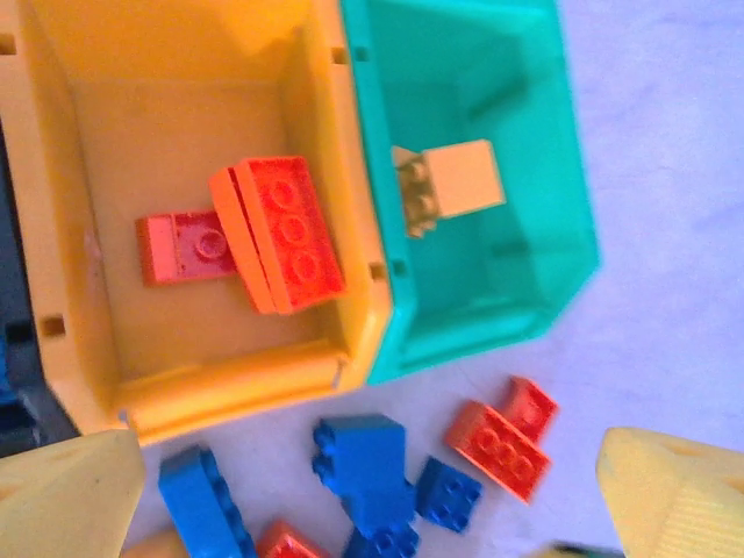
Operator check: the yellow-orange bin @ (x=176, y=385) left or right of TCP? Left.
Do you know how far the fingertips are from the green bin @ (x=512, y=292)? (in inches) No need to be exact. Say it as you would aloud. Eight inches.
how much distance between gripper fingers and the orange-red brick @ (x=285, y=233)
(in inches) No need to be exact. Say it as you would aloud. Five inches.
What is the projected distance from the fingertips to the yellow brick @ (x=459, y=179) along the approach direction? (in inches) No need to be exact. Say it as you would aloud. Six inches.
For the next grasp on the yellow brick @ (x=459, y=179), shift left or shift right? Right.
